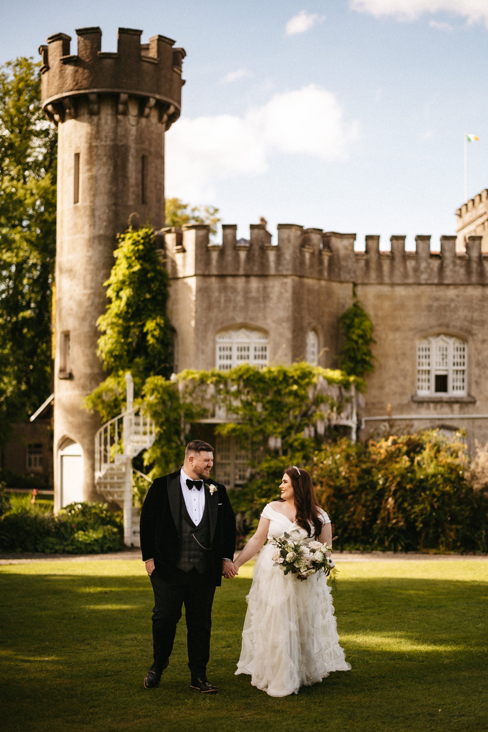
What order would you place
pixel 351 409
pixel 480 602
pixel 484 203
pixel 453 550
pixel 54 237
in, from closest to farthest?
pixel 480 602, pixel 453 550, pixel 351 409, pixel 484 203, pixel 54 237

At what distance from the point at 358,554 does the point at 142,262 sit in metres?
9.22

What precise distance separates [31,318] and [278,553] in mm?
27981

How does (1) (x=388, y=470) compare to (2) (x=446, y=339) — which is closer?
(1) (x=388, y=470)

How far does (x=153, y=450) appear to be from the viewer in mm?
18812

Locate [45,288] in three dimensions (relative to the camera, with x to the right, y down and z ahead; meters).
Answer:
(-8.27, -3.25, 33.09)

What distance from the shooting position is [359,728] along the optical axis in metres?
5.57

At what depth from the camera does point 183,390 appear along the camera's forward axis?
19047 mm

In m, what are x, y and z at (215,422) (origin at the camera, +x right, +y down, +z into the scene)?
(-0.68, 1.36, 19.08)

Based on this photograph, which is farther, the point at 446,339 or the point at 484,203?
the point at 484,203

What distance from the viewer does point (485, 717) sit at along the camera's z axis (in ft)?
19.0

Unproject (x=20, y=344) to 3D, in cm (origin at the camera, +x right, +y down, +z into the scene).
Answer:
(-917, -88, 3247)

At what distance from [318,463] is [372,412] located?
400 cm

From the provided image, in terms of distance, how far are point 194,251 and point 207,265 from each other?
483 mm

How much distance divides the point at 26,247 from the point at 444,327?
672 inches

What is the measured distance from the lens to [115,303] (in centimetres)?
2030

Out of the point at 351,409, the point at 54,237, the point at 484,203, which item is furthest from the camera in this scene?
the point at 54,237

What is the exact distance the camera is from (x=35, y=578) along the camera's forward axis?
41.7 ft

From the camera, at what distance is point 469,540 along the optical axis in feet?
54.3

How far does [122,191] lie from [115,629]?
14.6 metres

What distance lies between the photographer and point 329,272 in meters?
21.2

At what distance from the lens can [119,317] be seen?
20.3 meters
